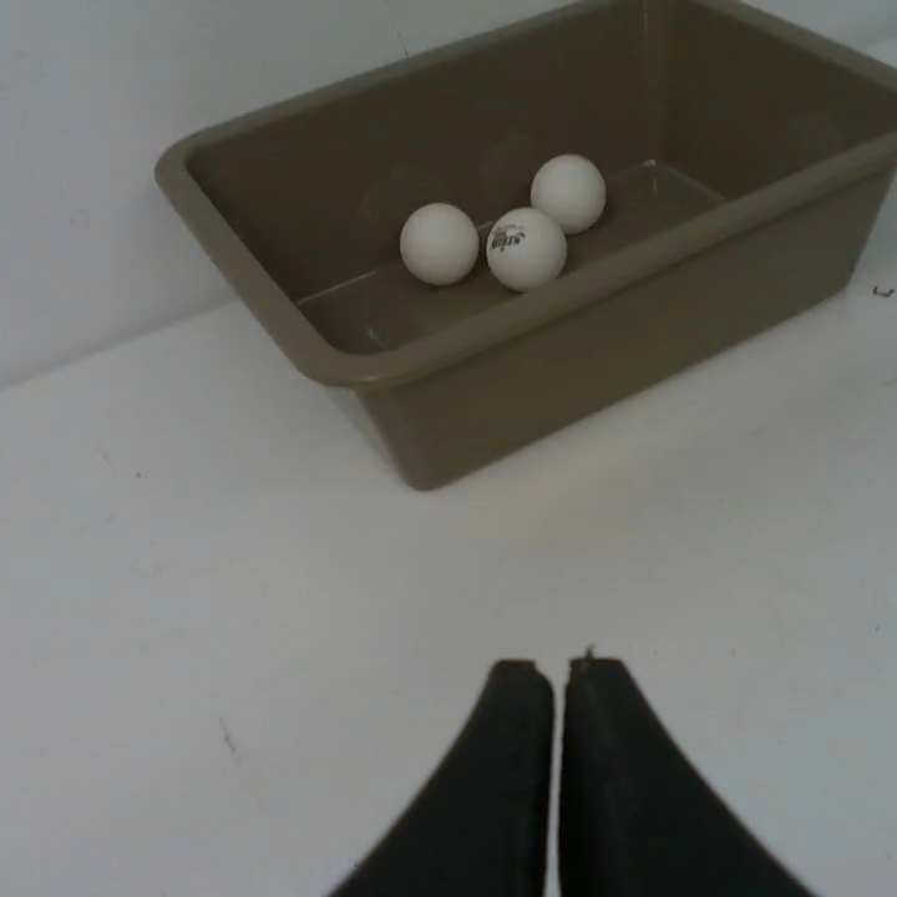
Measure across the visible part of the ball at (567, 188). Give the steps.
Real span: about 4.0 cm
Edges: (541, 167), (600, 215)
Span in the image = sqrt((600 - 541)^2 + (215 - 167)^2) = 76 px
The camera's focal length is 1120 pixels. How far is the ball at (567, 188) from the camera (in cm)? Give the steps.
Depth = focal length * real span / span in the image = 1120 * 4.0 / 76 = 58.9 cm
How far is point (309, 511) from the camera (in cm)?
47.1
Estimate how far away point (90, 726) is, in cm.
40.0
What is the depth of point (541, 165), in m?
0.620
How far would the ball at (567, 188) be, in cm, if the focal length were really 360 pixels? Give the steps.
Depth = focal length * real span / span in the image = 360 * 4.0 / 76 = 18.9 cm
